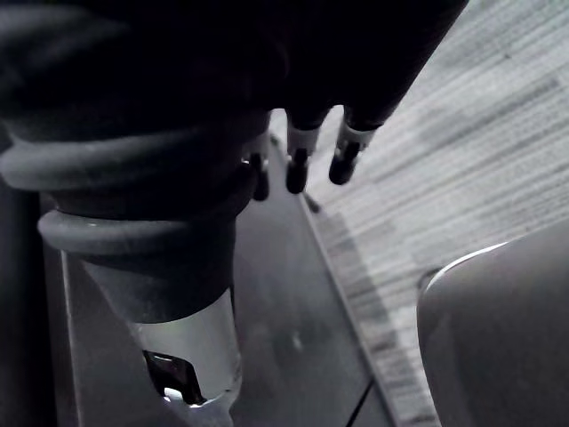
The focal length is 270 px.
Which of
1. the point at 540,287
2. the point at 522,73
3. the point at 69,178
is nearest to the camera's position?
the point at 69,178

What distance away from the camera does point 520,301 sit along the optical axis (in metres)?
0.145

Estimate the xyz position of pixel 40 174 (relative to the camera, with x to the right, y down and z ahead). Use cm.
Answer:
(-4.0, -0.8, 4.6)

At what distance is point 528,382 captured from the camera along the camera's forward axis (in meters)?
0.135

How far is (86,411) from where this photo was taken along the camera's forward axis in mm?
89

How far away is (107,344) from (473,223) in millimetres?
580

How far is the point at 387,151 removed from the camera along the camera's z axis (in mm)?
595

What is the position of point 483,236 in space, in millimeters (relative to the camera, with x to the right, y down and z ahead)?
(370, 22, 484)

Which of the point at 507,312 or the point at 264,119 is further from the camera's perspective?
the point at 507,312

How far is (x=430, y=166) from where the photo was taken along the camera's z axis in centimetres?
54.4

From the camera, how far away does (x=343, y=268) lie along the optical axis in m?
0.610

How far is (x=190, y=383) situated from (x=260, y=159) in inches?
4.00

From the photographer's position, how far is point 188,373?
80 millimetres

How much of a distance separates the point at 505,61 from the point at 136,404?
28.85 inches

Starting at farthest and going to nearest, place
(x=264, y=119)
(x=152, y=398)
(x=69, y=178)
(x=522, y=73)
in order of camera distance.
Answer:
(x=522, y=73), (x=152, y=398), (x=264, y=119), (x=69, y=178)

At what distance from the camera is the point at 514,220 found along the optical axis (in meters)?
0.465

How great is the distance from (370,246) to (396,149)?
219mm

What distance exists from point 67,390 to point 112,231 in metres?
0.071

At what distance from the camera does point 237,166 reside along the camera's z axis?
66 mm

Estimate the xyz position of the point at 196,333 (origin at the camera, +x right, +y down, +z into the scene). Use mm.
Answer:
(-22, 29, 73)

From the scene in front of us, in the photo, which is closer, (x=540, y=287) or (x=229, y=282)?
(x=229, y=282)

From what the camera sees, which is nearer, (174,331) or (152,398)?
(174,331)

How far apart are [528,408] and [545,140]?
0.521 meters
